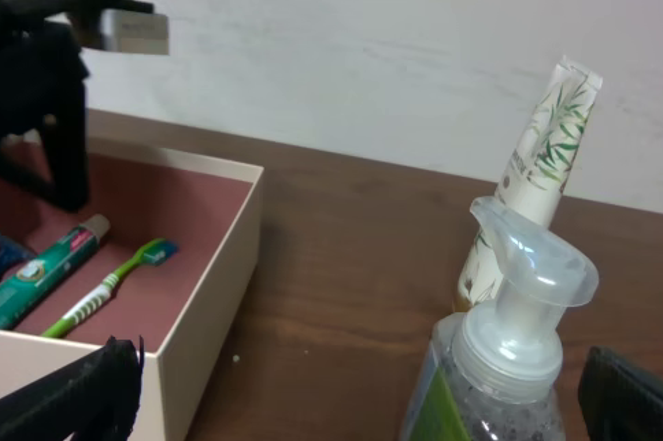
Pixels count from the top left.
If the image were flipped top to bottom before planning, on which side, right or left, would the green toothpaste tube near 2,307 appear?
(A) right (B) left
(B)
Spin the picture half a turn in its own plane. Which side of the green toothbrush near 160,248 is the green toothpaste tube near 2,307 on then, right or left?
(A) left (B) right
(B)
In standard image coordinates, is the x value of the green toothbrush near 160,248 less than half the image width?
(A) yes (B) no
(A)
